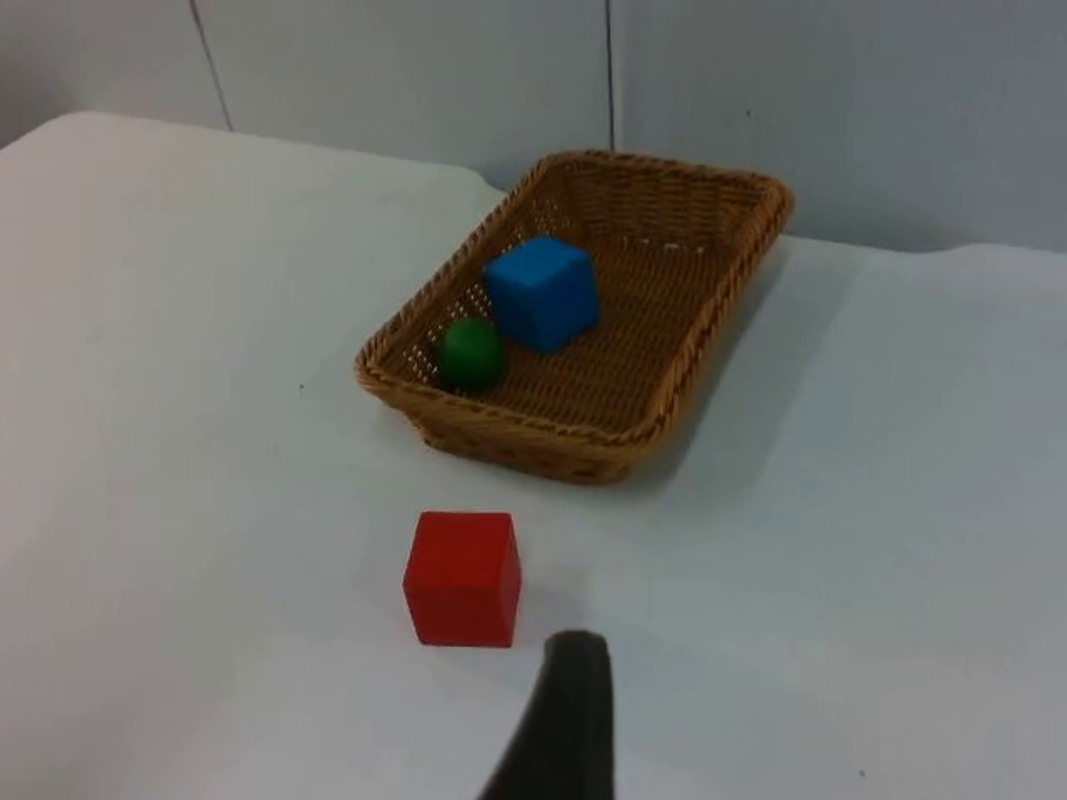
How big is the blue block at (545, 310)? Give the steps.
True span ≈ 7.2 cm
Endpoints: (532, 241), (553, 349)
Apparent span = √((553 − 532)² + (349 − 241)²) = 110 px
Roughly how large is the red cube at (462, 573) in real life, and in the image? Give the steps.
True span ≈ 6.5 cm
Endpoints: (460, 646), (464, 514)
Apparent span = √((464 − 460)² + (646 − 514)²) = 132 px
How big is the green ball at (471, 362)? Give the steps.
True span ≈ 4.4 cm
Endpoints: (471, 319), (471, 390)
Apparent span = 390 − 319 = 71 px
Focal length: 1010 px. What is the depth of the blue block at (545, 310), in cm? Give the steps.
Depth = focal length × true span ÷ apparent span = 1010 × 7.2 ÷ 110 = 66.1 cm
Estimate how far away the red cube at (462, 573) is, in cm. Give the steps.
Depth = focal length × true span ÷ apparent span = 1010 × 6.5 ÷ 132 = 49.7 cm
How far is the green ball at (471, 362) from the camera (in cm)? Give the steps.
Depth = focal length × true span ÷ apparent span = 1010 × 4.4 ÷ 71 = 62.6 cm
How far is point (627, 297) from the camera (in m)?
0.704
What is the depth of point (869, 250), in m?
0.739
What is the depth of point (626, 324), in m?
0.681
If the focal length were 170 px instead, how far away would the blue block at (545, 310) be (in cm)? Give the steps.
Depth = focal length × true span ÷ apparent span = 170 × 7.2 ÷ 110 = 11.1 cm
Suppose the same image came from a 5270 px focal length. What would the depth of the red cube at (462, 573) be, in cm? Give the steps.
Depth = focal length × true span ÷ apparent span = 5270 × 6.5 ÷ 132 = 259.5 cm
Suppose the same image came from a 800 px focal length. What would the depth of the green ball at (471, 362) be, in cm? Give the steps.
Depth = focal length × true span ÷ apparent span = 800 × 4.4 ÷ 71 = 49.6 cm
